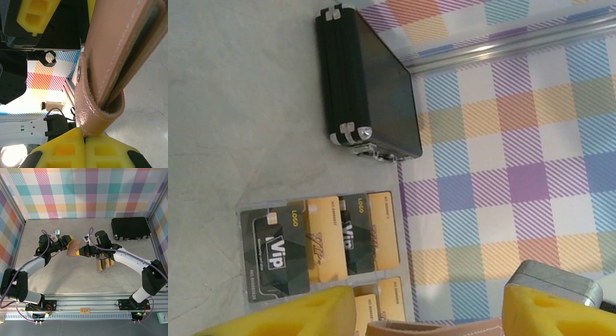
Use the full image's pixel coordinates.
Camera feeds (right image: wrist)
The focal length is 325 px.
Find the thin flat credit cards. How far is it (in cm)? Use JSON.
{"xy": [317, 246], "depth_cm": 32.8}
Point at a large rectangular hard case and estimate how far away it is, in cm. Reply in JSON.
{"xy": [369, 81], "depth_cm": 48.5}
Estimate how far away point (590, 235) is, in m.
0.730
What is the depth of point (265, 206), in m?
0.305
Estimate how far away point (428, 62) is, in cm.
82.6
